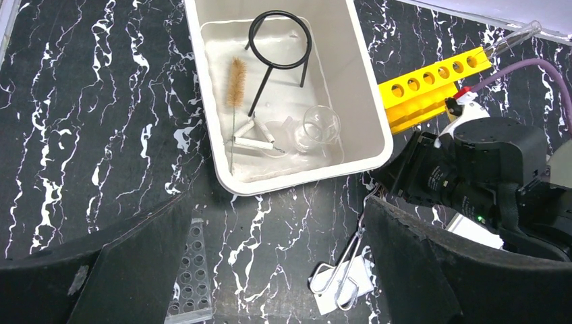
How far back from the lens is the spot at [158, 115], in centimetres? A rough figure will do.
44

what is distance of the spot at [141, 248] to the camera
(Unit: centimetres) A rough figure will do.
10

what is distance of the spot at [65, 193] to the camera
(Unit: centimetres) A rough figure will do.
40

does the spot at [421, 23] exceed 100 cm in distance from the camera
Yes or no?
no

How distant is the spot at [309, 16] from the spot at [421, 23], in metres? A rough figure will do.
0.27

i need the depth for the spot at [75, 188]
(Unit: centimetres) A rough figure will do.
40

